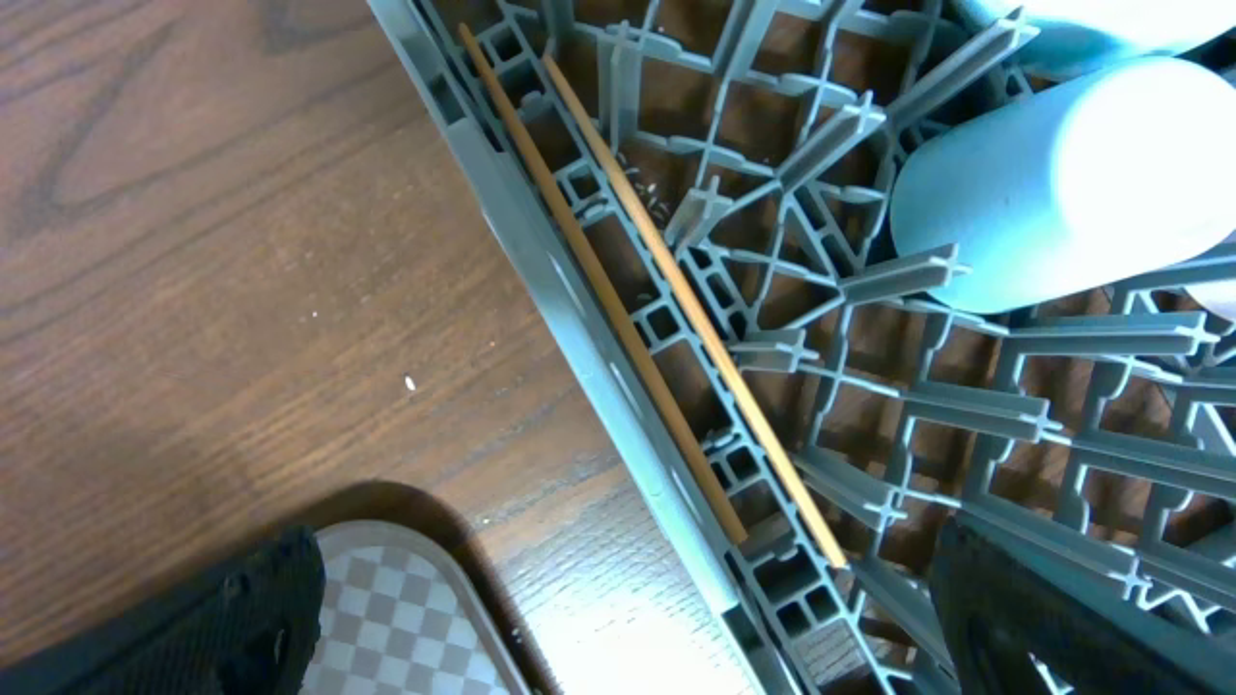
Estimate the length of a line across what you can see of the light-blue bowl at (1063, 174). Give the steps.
Actual size ~ 6.0 cm
Opposite edges: (1040, 93), (1104, 285)
Apparent size = sqrt((1104 - 1040)**2 + (285 - 93)**2) = 202 px
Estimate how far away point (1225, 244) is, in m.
0.221
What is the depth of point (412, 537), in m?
0.271
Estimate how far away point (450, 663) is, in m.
0.275
